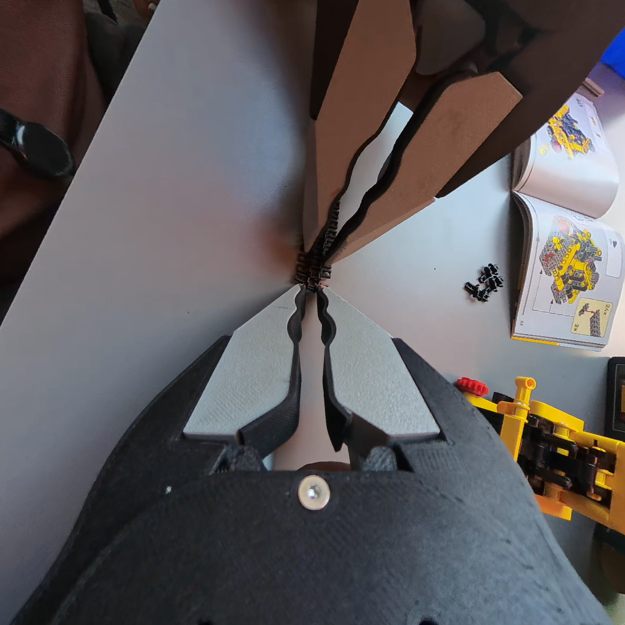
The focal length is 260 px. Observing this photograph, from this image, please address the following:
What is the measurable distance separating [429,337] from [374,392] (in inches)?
4.68

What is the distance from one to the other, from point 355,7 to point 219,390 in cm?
12.6

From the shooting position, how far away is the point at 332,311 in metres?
0.11

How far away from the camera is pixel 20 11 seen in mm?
155

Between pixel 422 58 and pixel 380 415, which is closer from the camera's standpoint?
pixel 380 415

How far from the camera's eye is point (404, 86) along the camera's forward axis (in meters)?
0.09

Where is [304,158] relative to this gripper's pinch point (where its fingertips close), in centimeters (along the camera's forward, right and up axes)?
(1.2, -0.5, 8.3)

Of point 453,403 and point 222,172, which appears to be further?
point 222,172

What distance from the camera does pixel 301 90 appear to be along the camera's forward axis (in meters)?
0.17

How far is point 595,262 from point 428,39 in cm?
21.6

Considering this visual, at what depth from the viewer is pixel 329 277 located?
0.520 ft

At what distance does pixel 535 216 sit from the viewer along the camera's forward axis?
19.5cm

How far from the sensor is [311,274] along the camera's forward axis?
15.6 centimetres

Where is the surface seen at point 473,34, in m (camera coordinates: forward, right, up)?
(0.096, 0.059, 0.102)

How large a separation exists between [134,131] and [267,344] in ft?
0.46

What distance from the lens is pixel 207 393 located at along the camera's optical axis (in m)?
0.07

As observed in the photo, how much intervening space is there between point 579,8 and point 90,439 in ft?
0.77

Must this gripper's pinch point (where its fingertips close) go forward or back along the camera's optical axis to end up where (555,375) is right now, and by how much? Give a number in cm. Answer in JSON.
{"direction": "forward", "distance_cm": 5.2}

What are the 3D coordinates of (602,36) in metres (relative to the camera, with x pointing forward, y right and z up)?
(0.081, 0.089, 0.085)

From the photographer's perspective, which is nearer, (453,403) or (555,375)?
(453,403)

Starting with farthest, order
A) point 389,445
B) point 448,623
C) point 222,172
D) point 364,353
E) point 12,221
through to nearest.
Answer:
point 12,221 → point 222,172 → point 364,353 → point 389,445 → point 448,623

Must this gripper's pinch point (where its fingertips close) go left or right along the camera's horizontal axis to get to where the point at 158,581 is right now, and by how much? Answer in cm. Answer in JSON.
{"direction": "left", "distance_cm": 2.3}

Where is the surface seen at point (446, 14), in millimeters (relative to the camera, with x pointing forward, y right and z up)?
(97, 50, 110)

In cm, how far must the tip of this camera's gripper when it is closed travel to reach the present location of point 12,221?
20.9

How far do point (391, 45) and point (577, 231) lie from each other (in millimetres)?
216

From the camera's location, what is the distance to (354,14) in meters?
0.08

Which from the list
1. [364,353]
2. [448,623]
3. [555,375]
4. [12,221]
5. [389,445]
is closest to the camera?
[448,623]
